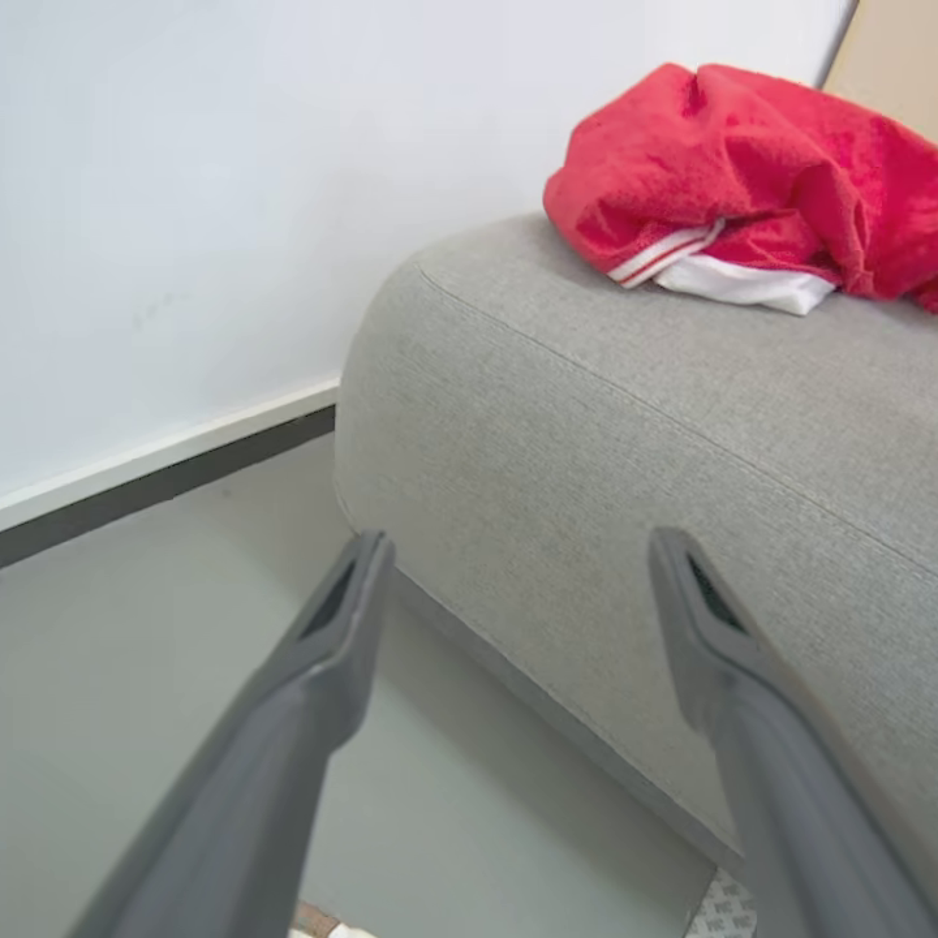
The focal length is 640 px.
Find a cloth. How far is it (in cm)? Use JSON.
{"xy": [730, 167], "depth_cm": 36.1}
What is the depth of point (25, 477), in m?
0.538
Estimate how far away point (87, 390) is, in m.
0.540
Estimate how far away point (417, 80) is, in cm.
62.1
